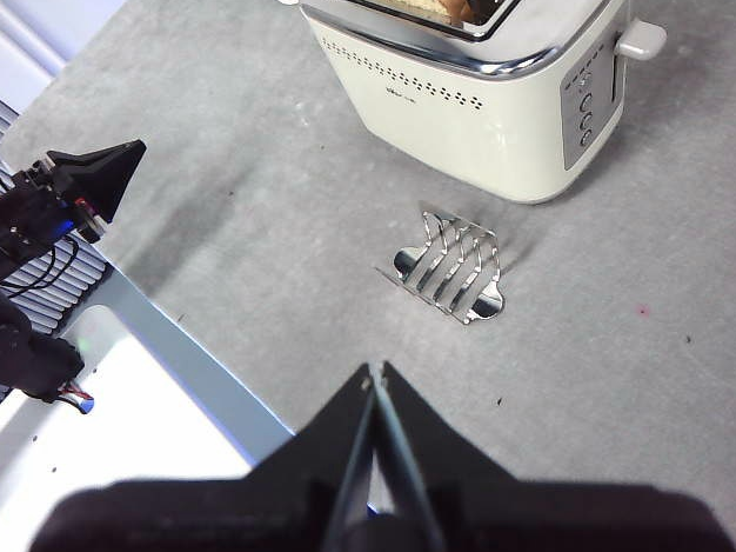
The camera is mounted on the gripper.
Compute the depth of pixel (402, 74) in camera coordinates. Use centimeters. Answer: I'd say 40 centimeters.
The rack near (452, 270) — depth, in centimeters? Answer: The rack near (452, 270) sits about 49 centimeters away.
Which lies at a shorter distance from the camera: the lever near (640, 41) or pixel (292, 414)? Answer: The lever near (640, 41), I think.
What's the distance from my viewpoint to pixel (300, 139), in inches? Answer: I'd say 24 inches.
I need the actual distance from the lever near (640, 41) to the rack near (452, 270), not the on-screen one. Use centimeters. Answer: 23 centimeters
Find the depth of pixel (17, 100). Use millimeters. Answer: It's roughly 1277 millimeters from the lens.
